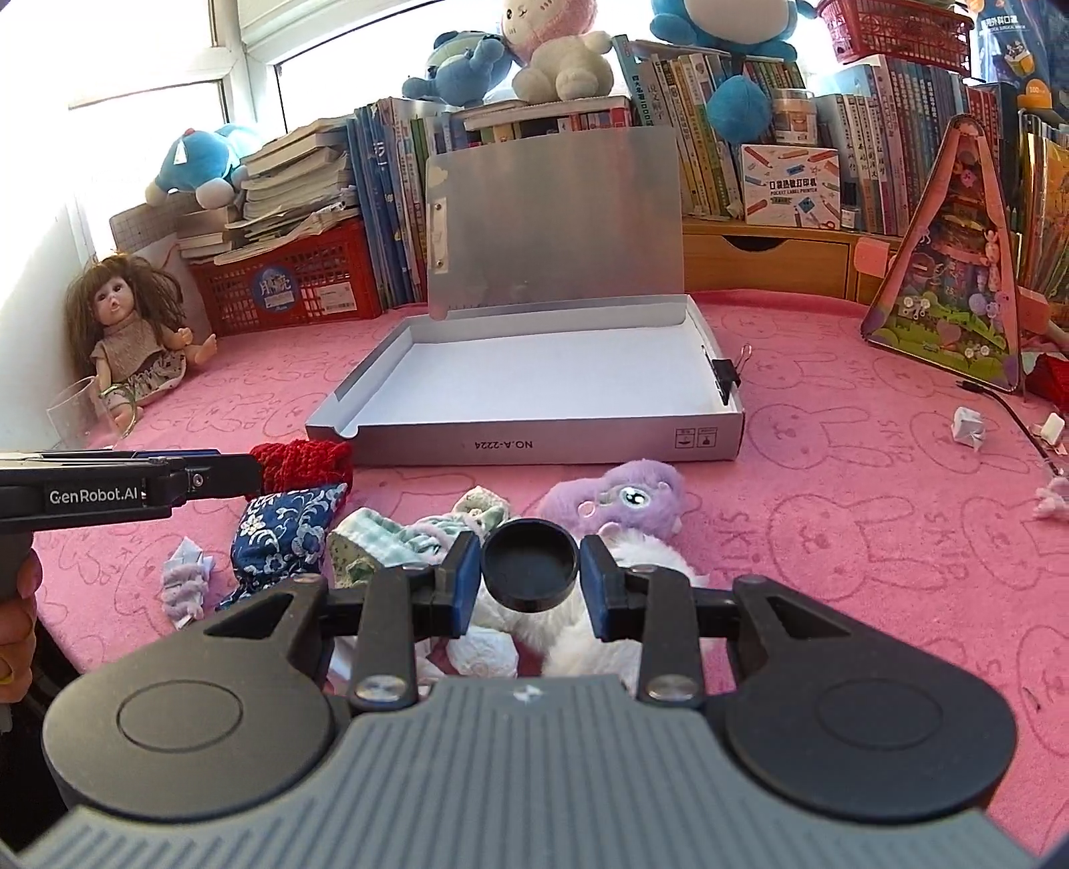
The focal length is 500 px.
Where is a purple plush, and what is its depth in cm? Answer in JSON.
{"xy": [640, 493], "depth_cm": 23.6}
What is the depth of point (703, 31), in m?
0.440
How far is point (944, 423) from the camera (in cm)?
28.9
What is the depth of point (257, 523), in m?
0.251
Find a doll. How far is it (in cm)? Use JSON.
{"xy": [127, 336], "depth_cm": 52.5}
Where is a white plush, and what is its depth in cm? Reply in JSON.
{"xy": [566, 67], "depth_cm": 50.8}
